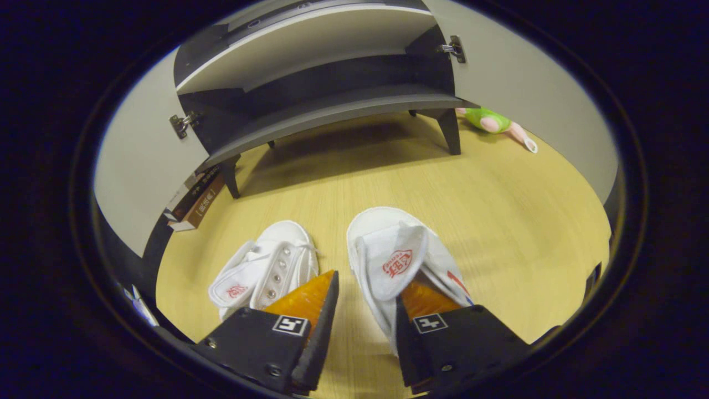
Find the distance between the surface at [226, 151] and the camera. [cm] The depth is 22.8 cm.
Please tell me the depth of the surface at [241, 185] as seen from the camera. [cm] Estimated at 38.1 cm.
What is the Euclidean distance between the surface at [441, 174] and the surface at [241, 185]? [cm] roughly 44.3 cm
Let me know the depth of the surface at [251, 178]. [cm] Estimated at 39.3 cm.
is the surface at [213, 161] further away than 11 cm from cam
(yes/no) yes
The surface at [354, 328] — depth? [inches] I'd say 5.3 in.
